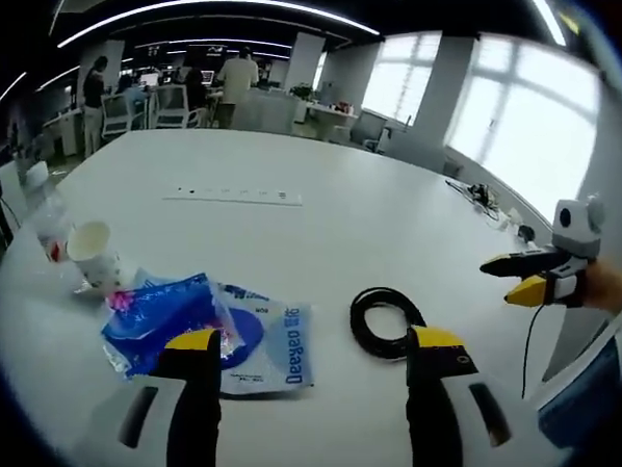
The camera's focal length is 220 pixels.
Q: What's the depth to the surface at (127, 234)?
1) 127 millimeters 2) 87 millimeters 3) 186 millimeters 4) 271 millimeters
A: 4
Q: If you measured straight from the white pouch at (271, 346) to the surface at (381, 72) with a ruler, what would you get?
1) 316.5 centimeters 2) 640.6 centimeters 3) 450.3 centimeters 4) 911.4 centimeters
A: 3
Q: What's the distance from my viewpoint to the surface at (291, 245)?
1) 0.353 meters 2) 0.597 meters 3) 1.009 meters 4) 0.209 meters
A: 1
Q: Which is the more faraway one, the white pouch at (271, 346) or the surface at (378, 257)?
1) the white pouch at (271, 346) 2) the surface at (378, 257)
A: 2
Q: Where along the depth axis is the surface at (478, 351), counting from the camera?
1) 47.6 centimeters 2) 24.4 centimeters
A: 2
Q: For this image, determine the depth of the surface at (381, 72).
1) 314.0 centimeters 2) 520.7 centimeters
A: 1
